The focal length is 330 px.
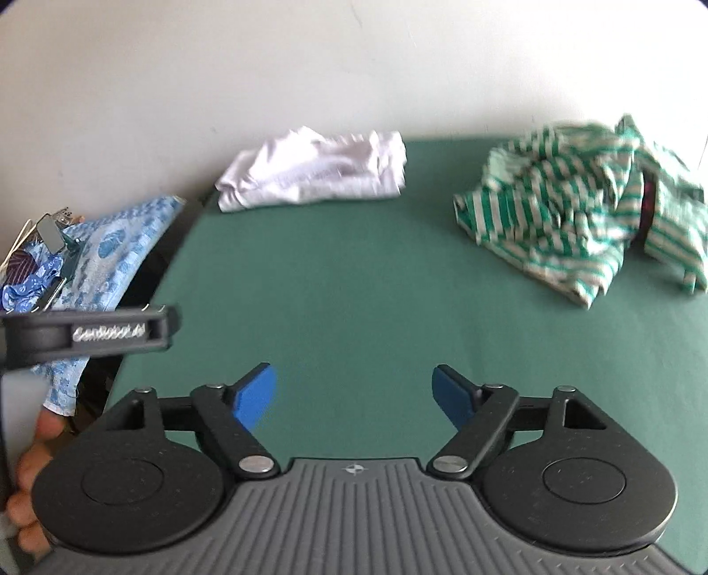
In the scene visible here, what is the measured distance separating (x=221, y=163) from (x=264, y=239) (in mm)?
301

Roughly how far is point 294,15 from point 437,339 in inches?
19.91

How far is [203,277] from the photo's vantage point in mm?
385

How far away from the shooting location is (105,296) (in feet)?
1.369

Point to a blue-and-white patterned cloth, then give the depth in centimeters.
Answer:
(102, 257), 49.2 centimeters

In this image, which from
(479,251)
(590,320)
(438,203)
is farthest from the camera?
(438,203)

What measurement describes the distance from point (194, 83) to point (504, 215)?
54.7cm

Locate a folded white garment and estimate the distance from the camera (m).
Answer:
(317, 175), 0.446 m

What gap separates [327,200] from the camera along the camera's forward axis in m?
0.446

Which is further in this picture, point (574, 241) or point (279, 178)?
point (279, 178)

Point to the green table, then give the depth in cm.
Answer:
[354, 288], 33.8 cm

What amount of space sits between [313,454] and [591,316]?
29.1cm

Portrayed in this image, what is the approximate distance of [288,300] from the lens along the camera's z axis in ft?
1.117

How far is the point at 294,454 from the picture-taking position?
23.4cm

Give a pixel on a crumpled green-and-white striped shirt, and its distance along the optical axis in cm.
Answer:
(584, 208), 28.9 cm

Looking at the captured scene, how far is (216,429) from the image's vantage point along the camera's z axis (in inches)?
2.58

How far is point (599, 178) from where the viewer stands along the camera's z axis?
0.290 m

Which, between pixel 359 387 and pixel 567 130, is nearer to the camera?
pixel 359 387

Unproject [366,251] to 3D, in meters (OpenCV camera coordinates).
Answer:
(0.015, -0.039, 0.370)

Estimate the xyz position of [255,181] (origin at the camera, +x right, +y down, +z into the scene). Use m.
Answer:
(-0.142, -0.152, 0.448)

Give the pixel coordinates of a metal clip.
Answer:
(51, 232)

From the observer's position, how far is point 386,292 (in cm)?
32.8
